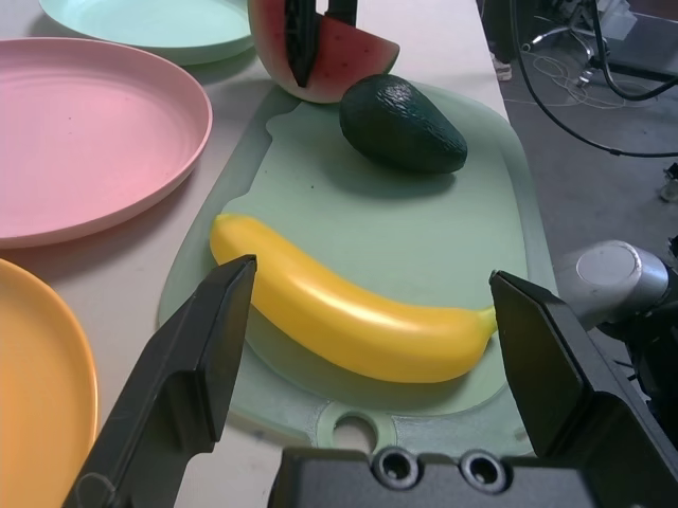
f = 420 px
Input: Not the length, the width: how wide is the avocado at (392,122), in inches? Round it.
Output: It measures about 2 inches.
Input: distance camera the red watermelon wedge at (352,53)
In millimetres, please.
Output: I'd estimate 299 millimetres.
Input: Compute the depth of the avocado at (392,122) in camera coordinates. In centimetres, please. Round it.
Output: Maybe 27 centimetres.
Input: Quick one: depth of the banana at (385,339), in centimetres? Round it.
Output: Approximately 18 centimetres.
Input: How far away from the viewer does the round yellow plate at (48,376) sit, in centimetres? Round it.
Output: About 16 centimetres from the camera.
